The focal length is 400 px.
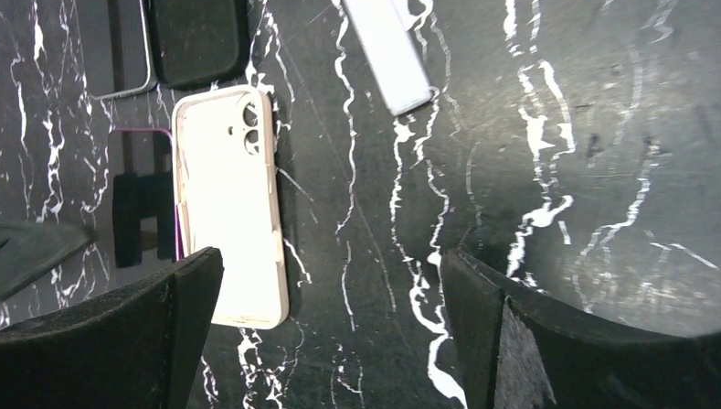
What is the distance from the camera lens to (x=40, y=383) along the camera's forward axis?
0.197 feet

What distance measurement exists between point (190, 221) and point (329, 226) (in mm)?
109

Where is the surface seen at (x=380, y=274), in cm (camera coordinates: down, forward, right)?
(3.9, 22.5, 1.1)

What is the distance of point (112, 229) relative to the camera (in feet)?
1.02

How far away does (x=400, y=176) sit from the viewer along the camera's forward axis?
0.21m

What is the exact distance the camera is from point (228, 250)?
0.26m

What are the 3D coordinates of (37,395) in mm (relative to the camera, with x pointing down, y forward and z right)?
(30, 60, -51)

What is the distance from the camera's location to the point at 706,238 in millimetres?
167

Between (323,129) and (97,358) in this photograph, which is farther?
(323,129)

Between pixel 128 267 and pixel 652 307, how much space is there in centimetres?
34.0

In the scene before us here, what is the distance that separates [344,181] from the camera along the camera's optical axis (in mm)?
228

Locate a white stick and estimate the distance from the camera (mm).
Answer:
(387,47), 197 mm

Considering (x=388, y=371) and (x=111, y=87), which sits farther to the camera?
(x=111, y=87)

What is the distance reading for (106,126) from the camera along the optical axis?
0.992 feet

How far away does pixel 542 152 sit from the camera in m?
0.19

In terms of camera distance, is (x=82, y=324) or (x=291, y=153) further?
(x=291, y=153)

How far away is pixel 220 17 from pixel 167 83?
6.0 centimetres

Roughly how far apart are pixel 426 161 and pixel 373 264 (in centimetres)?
6.5
